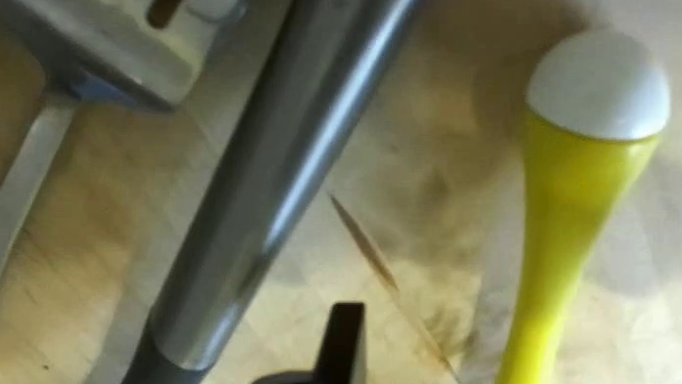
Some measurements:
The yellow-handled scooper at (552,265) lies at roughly 15.3 cm from the camera.
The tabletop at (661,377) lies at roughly 20.0 cm from the camera.
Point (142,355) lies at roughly 18.3 cm from the camera.
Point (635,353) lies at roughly 19.6 cm from the camera.
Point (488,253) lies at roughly 18.4 cm from the camera.
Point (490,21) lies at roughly 15.1 cm from the camera.
